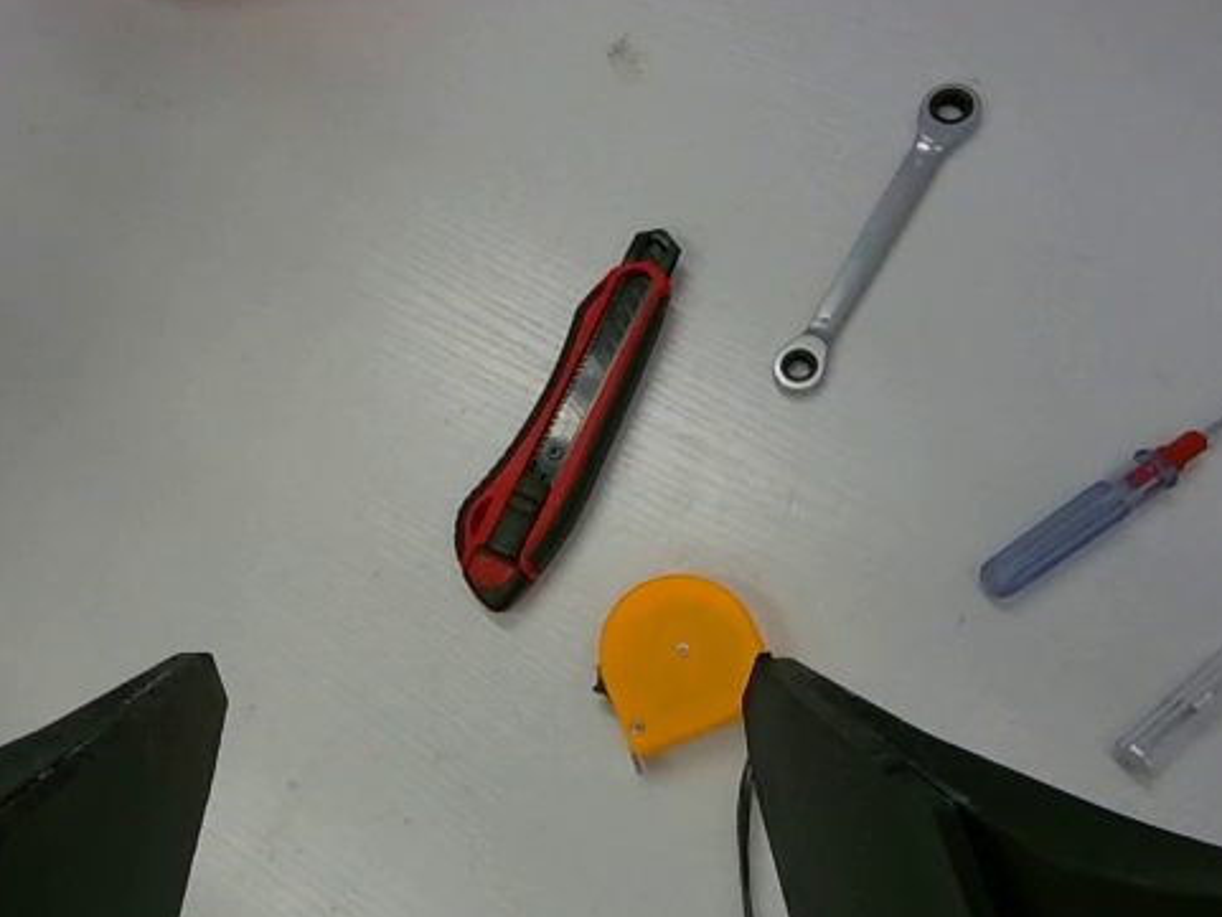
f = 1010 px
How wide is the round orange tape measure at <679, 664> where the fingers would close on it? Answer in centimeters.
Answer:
5.6 centimeters
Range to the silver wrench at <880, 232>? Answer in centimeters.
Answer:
37.7 centimeters
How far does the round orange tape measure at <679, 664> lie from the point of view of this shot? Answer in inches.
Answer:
13.5 inches
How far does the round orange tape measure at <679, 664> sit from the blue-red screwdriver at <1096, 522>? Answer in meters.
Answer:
0.145 meters
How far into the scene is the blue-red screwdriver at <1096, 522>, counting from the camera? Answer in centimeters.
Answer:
32.9 centimeters
